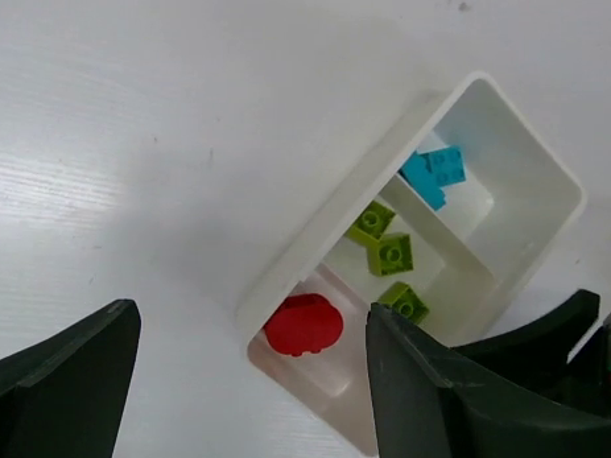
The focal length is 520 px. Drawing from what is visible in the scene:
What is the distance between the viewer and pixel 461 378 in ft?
0.296

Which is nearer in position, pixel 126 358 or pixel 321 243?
pixel 126 358

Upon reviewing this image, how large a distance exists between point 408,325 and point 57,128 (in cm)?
34.7

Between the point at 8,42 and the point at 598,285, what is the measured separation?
1.891 ft

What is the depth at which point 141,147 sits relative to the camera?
399 mm

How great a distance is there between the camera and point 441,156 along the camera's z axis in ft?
1.481

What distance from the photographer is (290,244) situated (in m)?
0.440

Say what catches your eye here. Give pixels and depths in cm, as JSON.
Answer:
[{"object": "cyan lego", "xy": [437, 170], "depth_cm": 45.2}]

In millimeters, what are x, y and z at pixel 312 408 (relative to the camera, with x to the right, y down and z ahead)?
(5, 128, 366)

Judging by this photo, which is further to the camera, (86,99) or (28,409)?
(86,99)

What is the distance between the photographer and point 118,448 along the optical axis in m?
0.404

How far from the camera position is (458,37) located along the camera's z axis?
1.569 ft

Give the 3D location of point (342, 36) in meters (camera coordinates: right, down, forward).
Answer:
(0.030, -0.161, 0.444)

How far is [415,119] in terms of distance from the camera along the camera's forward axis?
0.416m

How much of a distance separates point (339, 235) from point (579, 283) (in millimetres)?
315

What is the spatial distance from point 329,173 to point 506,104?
0.472 feet

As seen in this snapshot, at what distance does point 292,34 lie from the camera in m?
0.431

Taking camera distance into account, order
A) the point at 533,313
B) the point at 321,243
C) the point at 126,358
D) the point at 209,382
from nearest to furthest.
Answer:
the point at 126,358, the point at 321,243, the point at 209,382, the point at 533,313
